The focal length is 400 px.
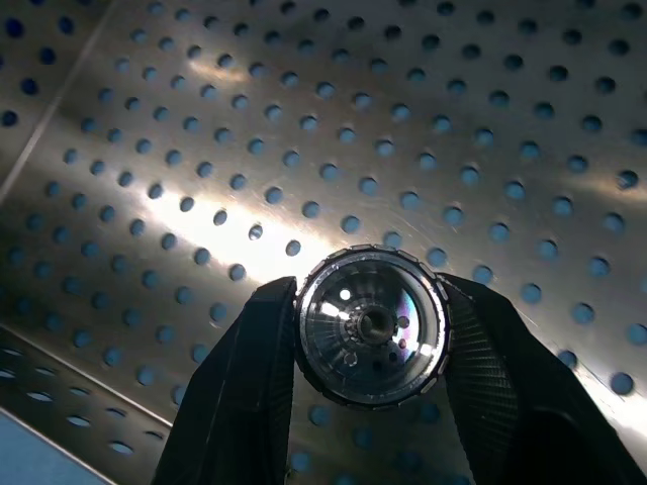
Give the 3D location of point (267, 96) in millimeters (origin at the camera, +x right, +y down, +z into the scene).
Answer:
(-20, -58, 159)

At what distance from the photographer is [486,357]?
0.228ft

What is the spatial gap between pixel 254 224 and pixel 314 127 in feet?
0.144

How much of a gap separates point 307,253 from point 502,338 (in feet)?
0.285

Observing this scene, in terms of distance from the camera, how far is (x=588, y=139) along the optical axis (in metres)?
0.137

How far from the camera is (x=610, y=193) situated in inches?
5.21

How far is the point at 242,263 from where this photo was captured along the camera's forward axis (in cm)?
14.9

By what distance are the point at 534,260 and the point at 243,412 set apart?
11.4cm

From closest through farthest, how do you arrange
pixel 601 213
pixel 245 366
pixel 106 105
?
pixel 245 366 < pixel 601 213 < pixel 106 105

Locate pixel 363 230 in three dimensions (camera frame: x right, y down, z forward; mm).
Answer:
(17, -4, 145)

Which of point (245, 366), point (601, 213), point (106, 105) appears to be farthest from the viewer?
point (106, 105)

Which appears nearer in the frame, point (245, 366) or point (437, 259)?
point (245, 366)

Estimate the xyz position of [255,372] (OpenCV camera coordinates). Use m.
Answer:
(-0.010, 0.021, 0.065)

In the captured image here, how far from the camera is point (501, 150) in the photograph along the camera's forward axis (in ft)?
0.464

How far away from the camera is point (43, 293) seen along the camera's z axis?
15.7 cm

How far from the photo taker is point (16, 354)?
0.147 meters

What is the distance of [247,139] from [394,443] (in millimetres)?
119

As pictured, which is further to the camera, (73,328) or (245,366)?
(73,328)

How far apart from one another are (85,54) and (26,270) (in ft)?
0.318

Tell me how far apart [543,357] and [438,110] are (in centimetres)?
10.6

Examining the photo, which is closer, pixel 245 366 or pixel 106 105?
pixel 245 366

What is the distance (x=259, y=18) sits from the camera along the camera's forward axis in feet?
0.546

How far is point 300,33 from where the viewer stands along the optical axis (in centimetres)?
16.3
